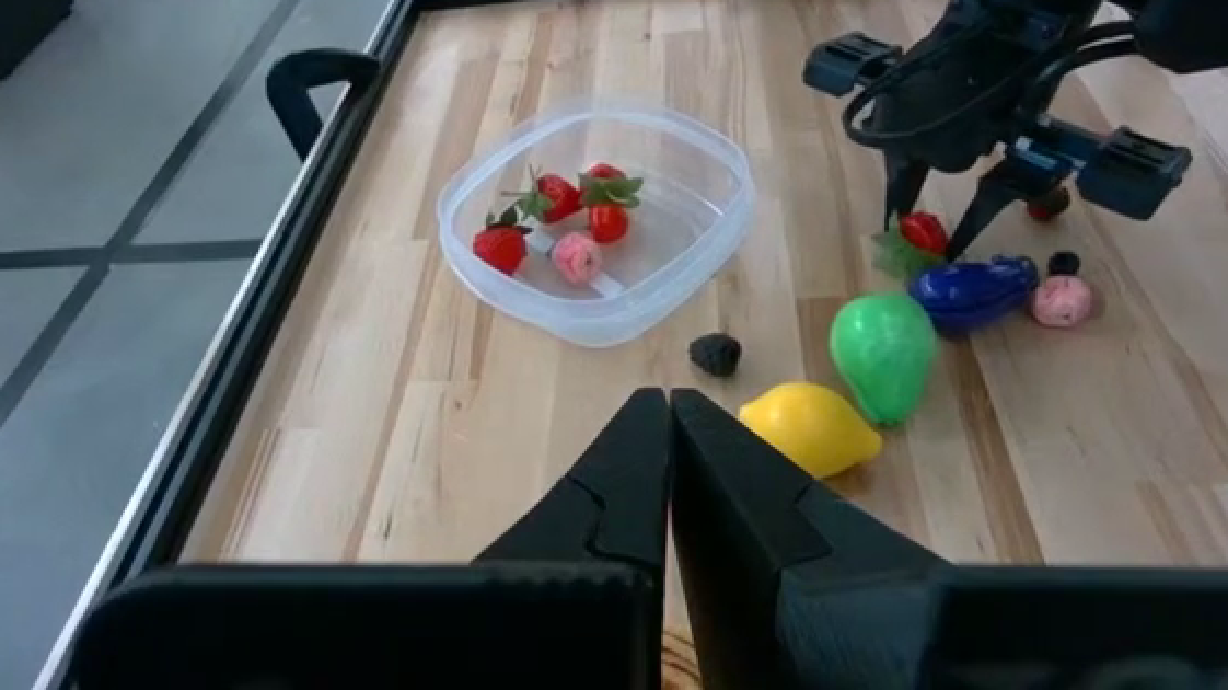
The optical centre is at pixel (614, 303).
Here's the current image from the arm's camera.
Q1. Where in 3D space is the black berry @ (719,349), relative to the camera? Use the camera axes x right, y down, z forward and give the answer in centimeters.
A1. 5.6, 2.5, 38.1

